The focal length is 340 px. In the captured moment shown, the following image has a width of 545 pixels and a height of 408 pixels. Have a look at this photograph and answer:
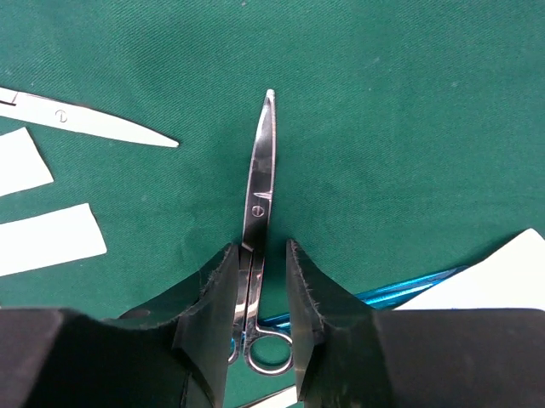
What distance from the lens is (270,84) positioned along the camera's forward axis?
0.411 feet

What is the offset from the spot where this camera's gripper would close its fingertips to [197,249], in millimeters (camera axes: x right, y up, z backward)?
(-29, 0, -2)

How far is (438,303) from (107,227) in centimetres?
15.3

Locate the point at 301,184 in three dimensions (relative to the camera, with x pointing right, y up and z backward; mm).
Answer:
(11, 9, -139)

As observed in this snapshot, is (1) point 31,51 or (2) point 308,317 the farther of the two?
(1) point 31,51

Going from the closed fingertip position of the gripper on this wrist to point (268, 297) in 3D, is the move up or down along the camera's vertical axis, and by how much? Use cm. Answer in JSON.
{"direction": "down", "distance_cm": 2.4}

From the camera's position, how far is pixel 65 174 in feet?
0.454

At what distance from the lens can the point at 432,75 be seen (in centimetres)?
12.3

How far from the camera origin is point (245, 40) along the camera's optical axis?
120mm

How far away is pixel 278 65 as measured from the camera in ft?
0.403

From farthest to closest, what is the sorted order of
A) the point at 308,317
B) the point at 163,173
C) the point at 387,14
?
the point at 163,173, the point at 387,14, the point at 308,317

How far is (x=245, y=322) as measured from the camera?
16.0 centimetres

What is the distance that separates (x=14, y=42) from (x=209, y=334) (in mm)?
125

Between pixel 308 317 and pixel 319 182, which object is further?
pixel 319 182

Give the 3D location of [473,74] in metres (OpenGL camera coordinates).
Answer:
(0.073, 0.049, -0.123)

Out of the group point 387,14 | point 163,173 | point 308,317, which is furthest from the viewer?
point 163,173

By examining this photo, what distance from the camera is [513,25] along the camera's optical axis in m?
0.117

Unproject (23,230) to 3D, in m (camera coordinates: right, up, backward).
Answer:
(-0.111, -0.011, -0.147)

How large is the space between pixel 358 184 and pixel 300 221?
0.029m

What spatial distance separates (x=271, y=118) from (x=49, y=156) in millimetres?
92

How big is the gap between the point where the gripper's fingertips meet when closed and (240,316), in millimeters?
36

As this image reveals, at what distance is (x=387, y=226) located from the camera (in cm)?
14.5

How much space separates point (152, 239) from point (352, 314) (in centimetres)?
10.5

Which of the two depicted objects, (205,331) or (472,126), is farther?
(472,126)

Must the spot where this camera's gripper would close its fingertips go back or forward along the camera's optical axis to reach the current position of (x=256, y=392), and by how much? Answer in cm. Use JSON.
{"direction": "forward", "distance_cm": 3.1}

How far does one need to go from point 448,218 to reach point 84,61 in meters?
0.157

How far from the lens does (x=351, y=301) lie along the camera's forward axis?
0.271ft
